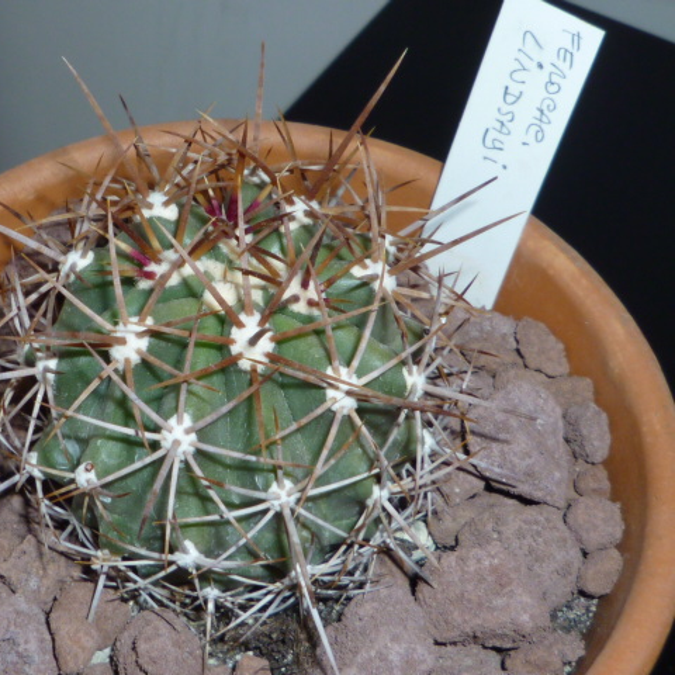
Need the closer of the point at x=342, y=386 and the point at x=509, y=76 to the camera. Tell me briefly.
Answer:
The nearer one is the point at x=342, y=386.
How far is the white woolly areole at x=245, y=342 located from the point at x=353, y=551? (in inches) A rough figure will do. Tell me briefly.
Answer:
I get 2 inches.
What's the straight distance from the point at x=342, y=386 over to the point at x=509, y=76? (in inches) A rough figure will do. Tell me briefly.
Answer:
Approximately 3 inches.
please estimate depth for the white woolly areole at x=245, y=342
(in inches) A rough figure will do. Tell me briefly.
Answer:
I'd say 10 inches.
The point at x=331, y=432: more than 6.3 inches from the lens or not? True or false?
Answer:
true
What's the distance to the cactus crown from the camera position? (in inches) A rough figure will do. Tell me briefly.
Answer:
It's about 10 inches away.
